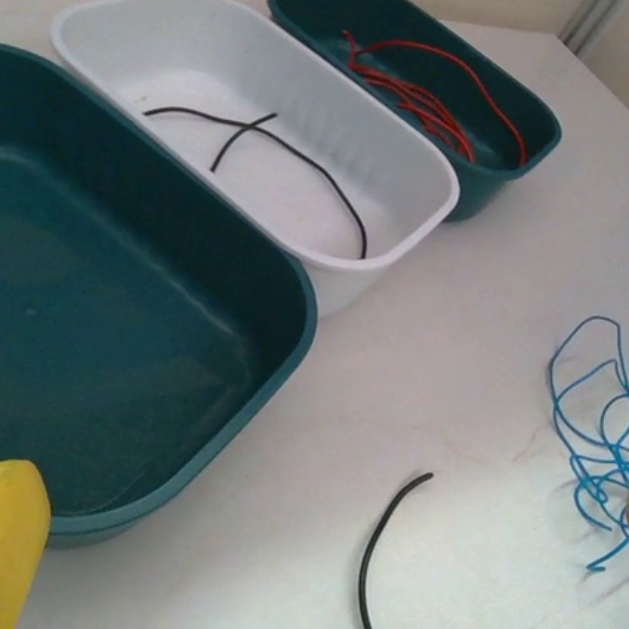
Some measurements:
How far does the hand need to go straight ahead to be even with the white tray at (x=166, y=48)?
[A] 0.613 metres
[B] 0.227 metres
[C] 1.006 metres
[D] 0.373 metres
D
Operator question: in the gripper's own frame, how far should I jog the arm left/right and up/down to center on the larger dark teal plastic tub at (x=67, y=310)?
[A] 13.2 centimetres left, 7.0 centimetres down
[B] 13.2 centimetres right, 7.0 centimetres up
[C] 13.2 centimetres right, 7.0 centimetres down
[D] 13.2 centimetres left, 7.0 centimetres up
A
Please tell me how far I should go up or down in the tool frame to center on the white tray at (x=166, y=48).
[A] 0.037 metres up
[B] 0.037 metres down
A
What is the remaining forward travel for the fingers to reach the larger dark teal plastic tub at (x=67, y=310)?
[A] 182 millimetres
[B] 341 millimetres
A
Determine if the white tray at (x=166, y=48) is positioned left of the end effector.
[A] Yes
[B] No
A
